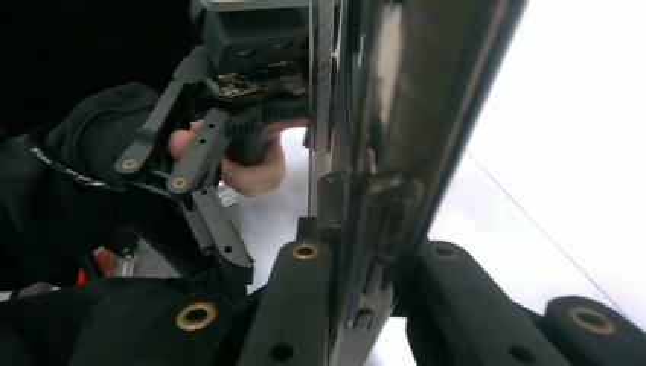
- depth order point [256, 31] vs point [489, 148] - farther: point [489, 148]
- line length point [256, 31] to point [489, 148] (centimeters): 20.0
- depth at point [637, 247] (centimeters): 17.7
- estimated depth of point [209, 60] (centimeters): 16.0
- Euclidean distance point [87, 203] to point [459, 127] (centimeters): 27.7
- which farther point [459, 127] or point [262, 115]: point [262, 115]
